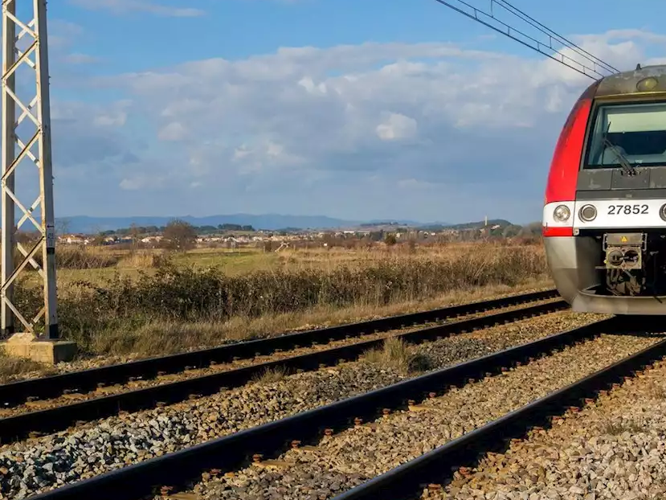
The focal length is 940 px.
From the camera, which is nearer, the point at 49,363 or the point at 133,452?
the point at 133,452

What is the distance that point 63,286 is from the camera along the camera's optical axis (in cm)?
1889

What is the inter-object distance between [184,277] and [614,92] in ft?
31.9

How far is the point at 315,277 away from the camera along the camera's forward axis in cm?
2343

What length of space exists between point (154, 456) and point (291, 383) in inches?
136

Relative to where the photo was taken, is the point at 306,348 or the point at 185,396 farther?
the point at 306,348

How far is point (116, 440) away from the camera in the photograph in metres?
7.78

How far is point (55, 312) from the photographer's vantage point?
13.0m

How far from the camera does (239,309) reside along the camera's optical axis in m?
20.3

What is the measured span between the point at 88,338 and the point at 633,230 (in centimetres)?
828

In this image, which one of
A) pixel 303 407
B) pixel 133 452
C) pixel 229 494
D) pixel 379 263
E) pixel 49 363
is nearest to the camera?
pixel 229 494

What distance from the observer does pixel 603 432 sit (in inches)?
320

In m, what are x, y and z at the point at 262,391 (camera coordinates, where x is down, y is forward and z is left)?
(1.53, 10.20, 0.76)

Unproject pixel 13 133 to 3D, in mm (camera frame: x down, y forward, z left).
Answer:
(-1688, 13542, 4654)

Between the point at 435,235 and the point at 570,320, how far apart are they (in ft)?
183

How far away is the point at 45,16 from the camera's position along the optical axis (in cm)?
1312

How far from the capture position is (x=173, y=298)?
19111mm

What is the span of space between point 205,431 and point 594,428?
3.42m

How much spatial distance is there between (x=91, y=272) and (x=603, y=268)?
17.2m

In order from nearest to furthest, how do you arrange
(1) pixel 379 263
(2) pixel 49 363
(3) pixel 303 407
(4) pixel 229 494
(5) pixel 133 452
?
(4) pixel 229 494 → (5) pixel 133 452 → (3) pixel 303 407 → (2) pixel 49 363 → (1) pixel 379 263

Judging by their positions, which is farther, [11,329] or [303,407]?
[11,329]

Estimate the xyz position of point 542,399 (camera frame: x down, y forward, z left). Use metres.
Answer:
(1.40, 8.92, -1.96)

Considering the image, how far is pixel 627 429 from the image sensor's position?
8184 millimetres
